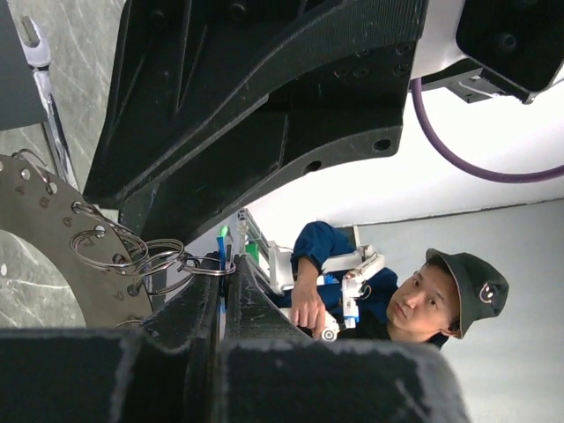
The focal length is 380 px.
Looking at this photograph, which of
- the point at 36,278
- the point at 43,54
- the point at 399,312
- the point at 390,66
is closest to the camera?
the point at 390,66

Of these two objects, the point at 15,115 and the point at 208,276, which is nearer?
the point at 208,276

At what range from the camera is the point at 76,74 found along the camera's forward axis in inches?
14.66

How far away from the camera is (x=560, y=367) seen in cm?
233.4

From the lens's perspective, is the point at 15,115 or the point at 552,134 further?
the point at 552,134

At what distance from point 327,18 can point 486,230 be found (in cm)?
288.2

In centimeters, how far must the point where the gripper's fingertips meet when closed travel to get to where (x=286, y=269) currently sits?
108.5

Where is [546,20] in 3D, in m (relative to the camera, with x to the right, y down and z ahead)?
(0.085, -0.062, 0.131)

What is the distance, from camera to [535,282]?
8.207 ft

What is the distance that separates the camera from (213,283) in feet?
0.343

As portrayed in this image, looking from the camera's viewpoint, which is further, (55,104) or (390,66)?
(55,104)

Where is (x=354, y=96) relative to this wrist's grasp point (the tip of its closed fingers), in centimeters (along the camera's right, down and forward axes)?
(5.1, -6.7, 1.7)

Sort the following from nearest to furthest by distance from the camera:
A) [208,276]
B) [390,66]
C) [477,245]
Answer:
[208,276] < [390,66] < [477,245]

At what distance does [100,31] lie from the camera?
43.0 centimetres

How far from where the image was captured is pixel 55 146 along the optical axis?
1.056ft

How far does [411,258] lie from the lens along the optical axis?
2.699m

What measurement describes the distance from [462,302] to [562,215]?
2.067 metres

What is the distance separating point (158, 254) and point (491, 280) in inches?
42.66

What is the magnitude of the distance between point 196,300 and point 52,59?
0.357 meters

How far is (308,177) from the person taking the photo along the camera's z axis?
1990 mm

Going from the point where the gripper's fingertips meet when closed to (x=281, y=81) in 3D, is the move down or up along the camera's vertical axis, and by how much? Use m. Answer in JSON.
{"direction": "up", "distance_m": 0.060}

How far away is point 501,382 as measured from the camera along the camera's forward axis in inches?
93.07

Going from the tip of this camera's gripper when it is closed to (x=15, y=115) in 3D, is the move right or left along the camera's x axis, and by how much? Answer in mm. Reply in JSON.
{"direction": "left", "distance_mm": 174}

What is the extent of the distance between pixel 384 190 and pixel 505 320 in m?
1.141

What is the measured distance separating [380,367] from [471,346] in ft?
9.207

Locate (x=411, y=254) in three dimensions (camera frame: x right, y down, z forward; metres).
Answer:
(0.881, 0.295, 2.712)

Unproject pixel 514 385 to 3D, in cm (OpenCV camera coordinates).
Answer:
(135.6, 102.3, 234.6)
